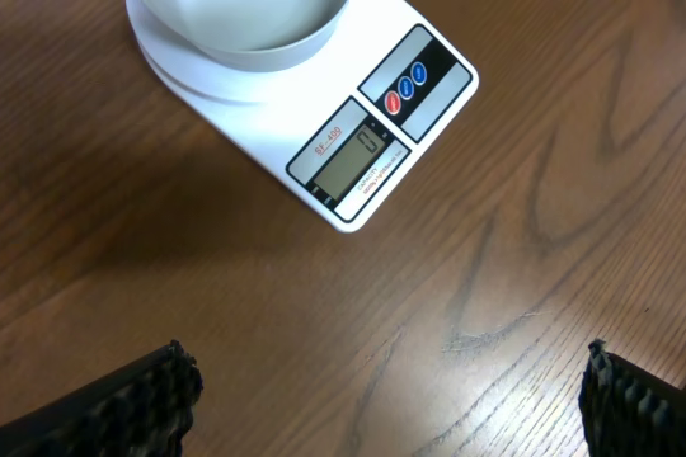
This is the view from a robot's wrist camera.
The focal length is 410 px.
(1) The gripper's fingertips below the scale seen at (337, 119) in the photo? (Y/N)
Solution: Y
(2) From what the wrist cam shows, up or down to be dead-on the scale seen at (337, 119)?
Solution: up
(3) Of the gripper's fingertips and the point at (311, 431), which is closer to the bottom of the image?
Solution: the point at (311, 431)
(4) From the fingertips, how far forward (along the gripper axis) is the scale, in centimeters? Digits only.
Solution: 20.4
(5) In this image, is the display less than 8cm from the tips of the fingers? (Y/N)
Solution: N
